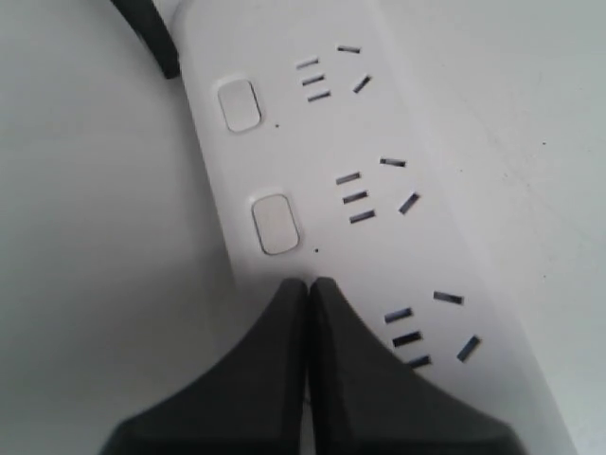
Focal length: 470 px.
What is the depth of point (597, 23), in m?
0.158
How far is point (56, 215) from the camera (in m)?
0.159
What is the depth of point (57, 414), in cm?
14.3
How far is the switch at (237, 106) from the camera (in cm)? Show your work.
True size: about 1.1 cm
Edge pixels: (223, 110), (256, 101)
Apparent size = sqrt((256 - 223)^2 + (110 - 101)^2) = 34 px
Depth = focal length * true size / apparent size = 470 * 1.1 / 34 = 15.2 cm
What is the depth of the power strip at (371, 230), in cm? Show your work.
True size: about 6.2 cm
Edge pixels: (240, 291), (443, 197)
Apparent size = sqrt((443 - 240)^2 + (291 - 197)^2) = 224 px
Depth = focal length * true size / apparent size = 470 * 6.2 / 224 = 13.0 cm
